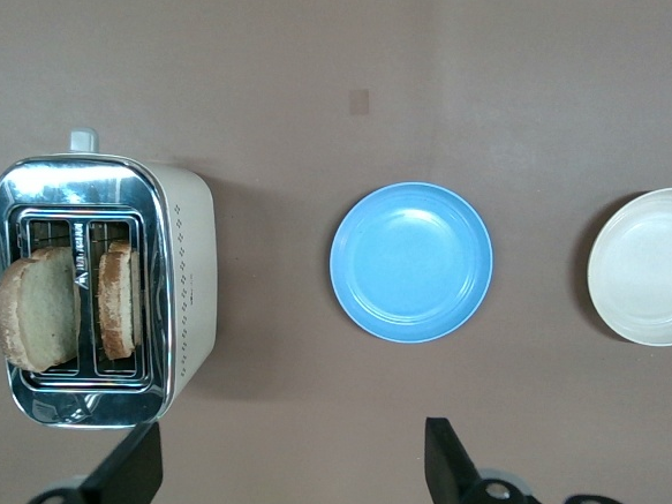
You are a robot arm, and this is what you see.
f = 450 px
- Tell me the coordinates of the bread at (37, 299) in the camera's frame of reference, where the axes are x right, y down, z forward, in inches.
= (-9.5, 1.3, 14.6)
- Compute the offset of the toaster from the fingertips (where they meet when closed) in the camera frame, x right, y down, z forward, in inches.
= (-7.7, -4.5, 8.4)
